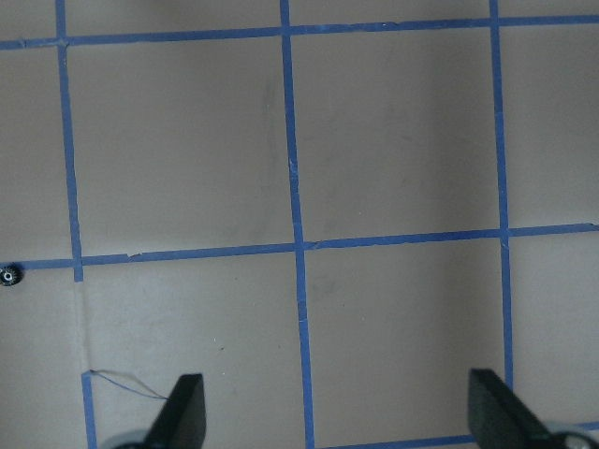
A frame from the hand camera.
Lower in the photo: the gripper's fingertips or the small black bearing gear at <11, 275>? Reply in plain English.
The gripper's fingertips are lower in the photo.

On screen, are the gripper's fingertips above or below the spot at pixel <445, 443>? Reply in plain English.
The gripper's fingertips appear above the spot at pixel <445, 443> in the image.

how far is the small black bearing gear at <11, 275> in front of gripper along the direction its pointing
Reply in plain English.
Projected onto the approach axis, the distance from the fingertips to the small black bearing gear at <11, 275> comes to 307 millimetres.

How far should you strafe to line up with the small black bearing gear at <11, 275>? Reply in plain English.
I need to move sideways to line up with the small black bearing gear at <11, 275>, and the move is 327 millimetres left.

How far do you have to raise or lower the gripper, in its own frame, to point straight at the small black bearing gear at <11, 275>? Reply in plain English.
The gripper's vertical error to the small black bearing gear at <11, 275>, expressed in its own frame, is 32 millimetres down.

